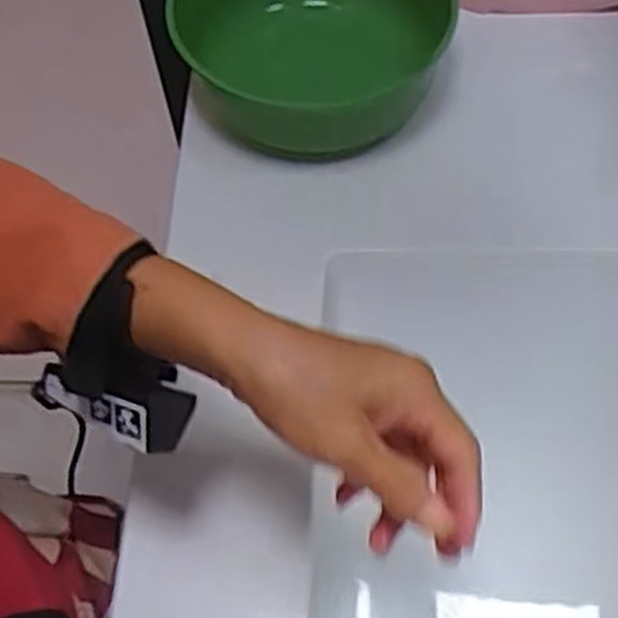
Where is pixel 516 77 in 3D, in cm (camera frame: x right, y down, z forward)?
(15.7, -17.6, 66.3)

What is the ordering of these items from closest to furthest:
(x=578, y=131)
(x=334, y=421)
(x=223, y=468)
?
(x=334, y=421) < (x=223, y=468) < (x=578, y=131)

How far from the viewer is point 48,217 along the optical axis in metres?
0.393

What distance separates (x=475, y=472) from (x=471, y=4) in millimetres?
468

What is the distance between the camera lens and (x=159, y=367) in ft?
1.409

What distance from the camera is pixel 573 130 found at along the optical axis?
2.102 feet

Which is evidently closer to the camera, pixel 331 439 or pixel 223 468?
pixel 331 439

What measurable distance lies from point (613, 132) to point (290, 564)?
0.379m

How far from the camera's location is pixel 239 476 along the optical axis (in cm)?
51.3

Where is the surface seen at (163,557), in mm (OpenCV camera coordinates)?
(-79, 136, 497)

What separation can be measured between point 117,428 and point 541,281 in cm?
31.2

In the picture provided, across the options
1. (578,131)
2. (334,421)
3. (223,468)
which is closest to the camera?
(334,421)

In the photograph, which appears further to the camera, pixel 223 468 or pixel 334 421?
pixel 223 468

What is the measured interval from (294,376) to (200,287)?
0.061 metres

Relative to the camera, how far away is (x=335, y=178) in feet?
2.112

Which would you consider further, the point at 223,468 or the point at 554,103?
the point at 554,103

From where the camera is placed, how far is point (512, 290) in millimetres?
595

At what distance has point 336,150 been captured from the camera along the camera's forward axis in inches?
24.97

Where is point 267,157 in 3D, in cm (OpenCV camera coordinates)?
(-3.0, -11.2, 65.6)

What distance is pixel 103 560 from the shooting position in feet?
2.290

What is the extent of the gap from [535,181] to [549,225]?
4.4 centimetres

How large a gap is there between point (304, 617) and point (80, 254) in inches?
9.08

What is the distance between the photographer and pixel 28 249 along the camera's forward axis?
387 mm
